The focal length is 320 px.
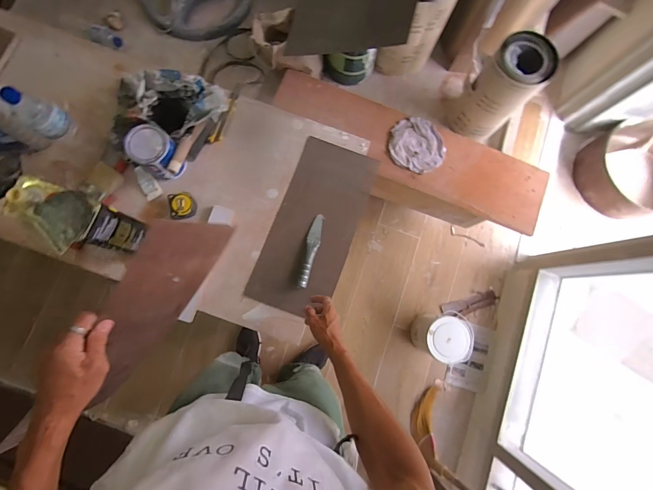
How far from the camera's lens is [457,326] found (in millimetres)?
1186

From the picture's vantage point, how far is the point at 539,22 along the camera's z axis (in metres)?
1.128

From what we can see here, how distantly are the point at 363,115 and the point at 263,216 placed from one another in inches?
20.61

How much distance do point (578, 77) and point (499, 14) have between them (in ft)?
2.853

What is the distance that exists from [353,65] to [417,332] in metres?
1.035

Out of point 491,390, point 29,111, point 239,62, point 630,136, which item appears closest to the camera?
point 29,111

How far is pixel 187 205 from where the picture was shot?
827mm

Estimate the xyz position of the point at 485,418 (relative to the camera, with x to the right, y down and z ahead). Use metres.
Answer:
(0.648, 0.707, 1.286)

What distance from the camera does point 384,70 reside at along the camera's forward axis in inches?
42.89

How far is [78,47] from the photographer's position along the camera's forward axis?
0.953m

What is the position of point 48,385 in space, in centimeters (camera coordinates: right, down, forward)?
(-32.3, 16.3, 36.7)

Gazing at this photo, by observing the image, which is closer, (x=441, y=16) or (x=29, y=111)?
(x=29, y=111)

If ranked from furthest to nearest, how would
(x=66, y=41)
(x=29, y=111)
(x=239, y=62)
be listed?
(x=239, y=62) > (x=66, y=41) > (x=29, y=111)

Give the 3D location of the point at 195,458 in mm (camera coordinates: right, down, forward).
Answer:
(-123, 201, 297)

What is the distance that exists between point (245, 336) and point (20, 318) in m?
1.002

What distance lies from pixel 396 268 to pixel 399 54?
830mm

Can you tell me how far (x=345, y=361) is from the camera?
1.831 feet

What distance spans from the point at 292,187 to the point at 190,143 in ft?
0.943

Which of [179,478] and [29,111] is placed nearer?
[179,478]

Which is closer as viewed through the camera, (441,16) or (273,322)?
(273,322)

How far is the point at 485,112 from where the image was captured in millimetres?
999

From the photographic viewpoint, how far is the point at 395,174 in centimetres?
106.0

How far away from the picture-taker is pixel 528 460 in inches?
43.64
